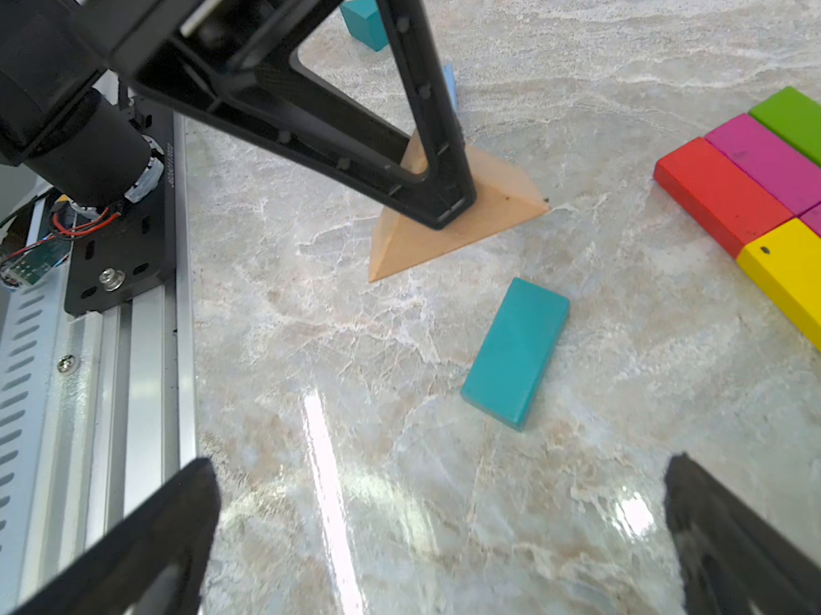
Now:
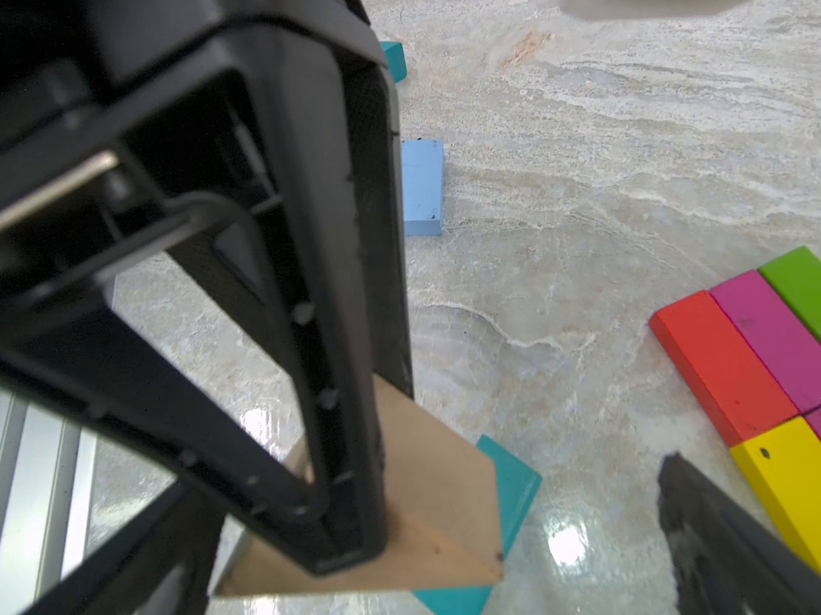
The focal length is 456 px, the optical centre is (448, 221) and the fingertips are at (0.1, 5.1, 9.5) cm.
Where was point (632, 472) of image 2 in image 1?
[650, 292]
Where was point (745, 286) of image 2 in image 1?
[736, 127]
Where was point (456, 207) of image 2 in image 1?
[470, 119]
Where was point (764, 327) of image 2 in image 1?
[756, 155]
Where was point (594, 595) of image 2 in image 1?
[626, 387]
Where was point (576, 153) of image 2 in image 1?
[574, 56]
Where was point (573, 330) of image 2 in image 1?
[586, 194]
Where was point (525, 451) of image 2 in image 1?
[554, 291]
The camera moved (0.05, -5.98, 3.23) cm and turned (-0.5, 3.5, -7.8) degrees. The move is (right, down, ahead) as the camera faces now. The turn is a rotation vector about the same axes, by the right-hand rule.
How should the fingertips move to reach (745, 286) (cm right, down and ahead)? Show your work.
Match in image 1: (736, 127)
Lens distortion: small, but non-square pixels can throw off triangulation
Estimated depth ≈ 22.7 cm
Right of the camera ≈ 14.9 cm
Down from the camera ≈ 3.0 cm
From the fingertips = (right, down, depth) - fingertips = (14.9, 3.0, 22.7) - (0.1, 5.1, 9.5) = (14.8, -2.1, 13.2) cm
Between the fingers? no
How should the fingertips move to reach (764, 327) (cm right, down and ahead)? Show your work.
Match in image 1: (756, 155)
Lens distortion: small, but non-square pixels can throw off triangulation
Estimated depth ≈ 21.5 cm
Right of the camera ≈ 15.0 cm
Down from the camera ≈ 4.7 cm
From the fingertips = (right, down, depth) - fingertips = (15.0, 4.7, 21.5) - (0.1, 5.1, 9.5) = (14.9, -0.4, 12.0) cm
Between the fingers? no
